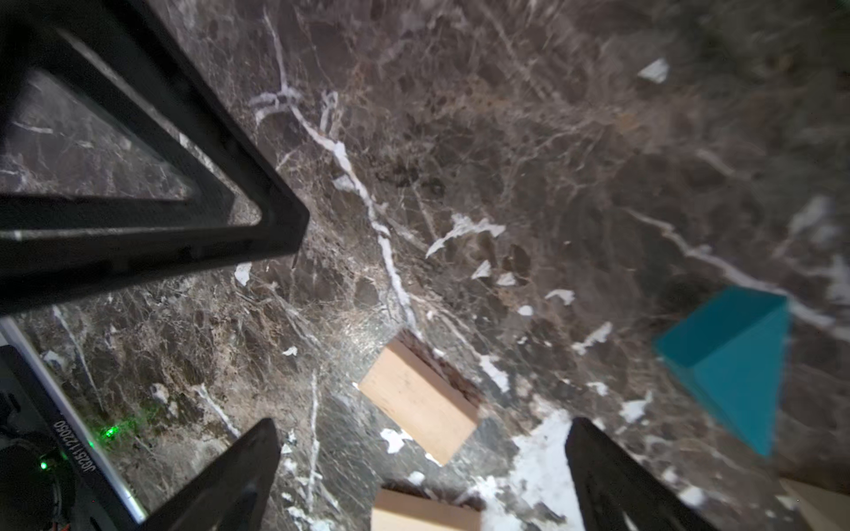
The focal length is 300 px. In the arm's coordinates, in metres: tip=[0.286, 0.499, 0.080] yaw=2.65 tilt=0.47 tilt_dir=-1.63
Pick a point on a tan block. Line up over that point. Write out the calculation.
Tan block: at (426, 406)
Spot straight below the gripper: (450, 358)
Offset right in the picture: about -0.011 m
Offset up in the picture: about -0.020 m
Picture right, in the arm's axes = (cos(yaw), sin(yaw)) = (cos(2.65), sin(2.65)) = (-0.882, 0.472)
Picture up, in the arm's axes = (-sin(yaw), cos(yaw)) = (-0.472, -0.882)
Move = offset right * picture right + offset up * picture up = -0.011 * (-0.882, 0.472) + (-0.020) * (-0.472, -0.882) = (0.019, 0.012) m
Goal = tip + move = (0.286, 0.499) + (0.019, 0.012) = (0.305, 0.511) m
Length of the move = sqrt(0.019^2 + 0.012^2) = 0.022 m
Lined up to begin with (within 0.02 m)? 0.022 >= 0.02, so no
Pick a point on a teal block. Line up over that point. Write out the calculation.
Teal block: at (721, 351)
Spot straight below the gripper: (450, 358)
Offset right in the picture: about 0.105 m
Offset up in the picture: about 0.020 m
Picture right, in the arm's axes = (cos(yaw), sin(yaw)) = (cos(2.65), sin(2.65)) = (-0.882, 0.472)
Picture up, in the arm's axes = (-sin(yaw), cos(yaw)) = (-0.472, -0.882)
Move = offset right * picture right + offset up * picture up = 0.105 * (-0.882, 0.472) + 0.020 * (-0.472, -0.882) = (-0.102, 0.032) m
Goal = tip + move = (0.286, 0.499) + (-0.102, 0.032) = (0.184, 0.531) m
Length of the move = sqrt((-0.102)^2 + 0.032^2) = 0.107 m
Lined up to begin with (within 0.02 m)? 0.107 >= 0.02, so no
